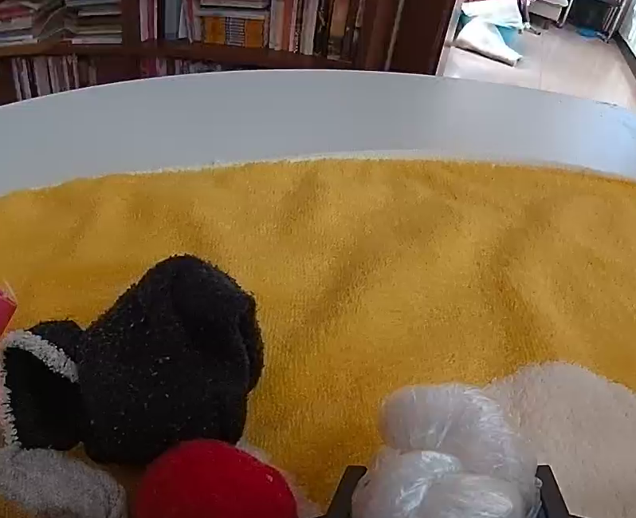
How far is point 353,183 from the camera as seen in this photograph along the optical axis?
24.7 centimetres

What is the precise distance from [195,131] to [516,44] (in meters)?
3.228

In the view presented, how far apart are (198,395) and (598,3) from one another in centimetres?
467.7

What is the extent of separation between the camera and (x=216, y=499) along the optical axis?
9.3 cm

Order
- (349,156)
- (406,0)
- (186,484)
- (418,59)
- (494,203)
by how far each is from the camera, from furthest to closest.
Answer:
(418,59), (406,0), (349,156), (494,203), (186,484)

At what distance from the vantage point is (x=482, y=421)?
10.4 cm

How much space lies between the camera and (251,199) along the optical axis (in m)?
0.235

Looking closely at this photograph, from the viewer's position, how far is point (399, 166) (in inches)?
10.32

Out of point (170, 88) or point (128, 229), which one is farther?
point (170, 88)

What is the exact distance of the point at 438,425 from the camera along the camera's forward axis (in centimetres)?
10.5

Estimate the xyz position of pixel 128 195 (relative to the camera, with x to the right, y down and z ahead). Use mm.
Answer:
(-98, -35, 239)

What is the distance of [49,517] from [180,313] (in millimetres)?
59

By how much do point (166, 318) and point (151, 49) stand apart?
158.0 centimetres

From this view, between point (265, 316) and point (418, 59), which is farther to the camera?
point (418, 59)

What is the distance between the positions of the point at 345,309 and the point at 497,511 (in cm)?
10.6

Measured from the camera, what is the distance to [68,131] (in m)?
0.308

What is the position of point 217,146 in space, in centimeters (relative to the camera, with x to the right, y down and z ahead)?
(-6.1, -6.6, 28.0)

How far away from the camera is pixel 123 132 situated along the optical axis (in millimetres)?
300

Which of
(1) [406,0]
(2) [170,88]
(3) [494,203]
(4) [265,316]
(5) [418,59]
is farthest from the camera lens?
(5) [418,59]

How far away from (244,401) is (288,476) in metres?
0.032

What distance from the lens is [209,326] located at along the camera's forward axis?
0.116 m

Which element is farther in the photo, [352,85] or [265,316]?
[352,85]

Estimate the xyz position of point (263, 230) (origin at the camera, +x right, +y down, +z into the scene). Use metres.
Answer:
(-0.024, -0.013, 0.217)
